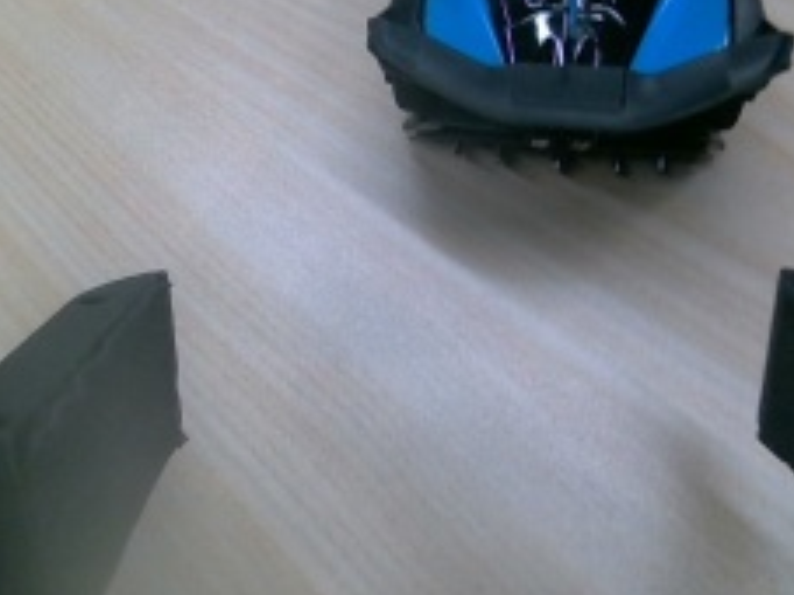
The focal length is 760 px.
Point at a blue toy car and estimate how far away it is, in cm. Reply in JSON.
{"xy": [575, 40], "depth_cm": 12.9}
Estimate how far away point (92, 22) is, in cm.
18.7
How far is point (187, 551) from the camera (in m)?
0.12
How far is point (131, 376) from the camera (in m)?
0.08
